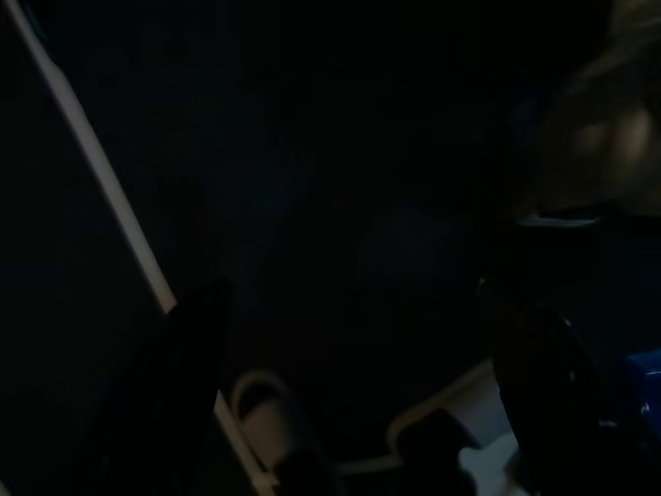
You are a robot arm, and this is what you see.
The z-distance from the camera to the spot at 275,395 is 62 cm.
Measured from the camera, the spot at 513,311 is 9 cm away.
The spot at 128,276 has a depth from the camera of 66 cm.
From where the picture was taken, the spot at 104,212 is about 66 cm away.
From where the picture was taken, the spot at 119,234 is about 66 cm away.
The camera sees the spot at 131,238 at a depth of 65 cm.
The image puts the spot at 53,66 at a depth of 65 cm.
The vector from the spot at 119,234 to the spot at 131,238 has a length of 2 cm.
